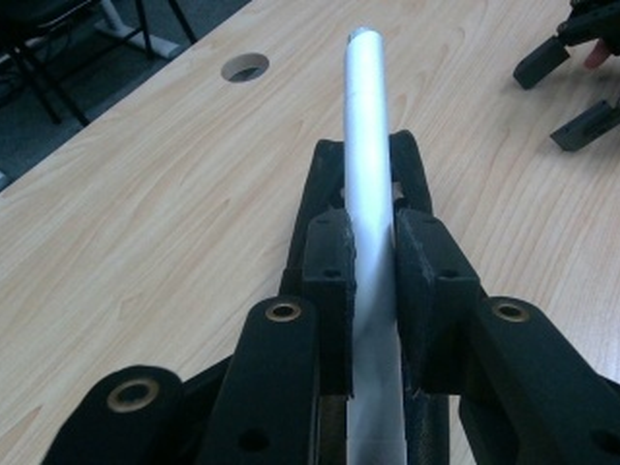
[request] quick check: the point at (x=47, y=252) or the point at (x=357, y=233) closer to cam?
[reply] point at (x=357, y=233)
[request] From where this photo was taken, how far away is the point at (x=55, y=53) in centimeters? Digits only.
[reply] 177.0
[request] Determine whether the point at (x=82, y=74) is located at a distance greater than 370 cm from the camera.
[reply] Nope.
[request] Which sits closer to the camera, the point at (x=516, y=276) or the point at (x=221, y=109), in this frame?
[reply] point at (x=516, y=276)
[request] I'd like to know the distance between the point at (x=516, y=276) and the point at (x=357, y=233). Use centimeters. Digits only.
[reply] 18.9
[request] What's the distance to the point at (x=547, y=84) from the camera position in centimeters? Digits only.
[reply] 34.2
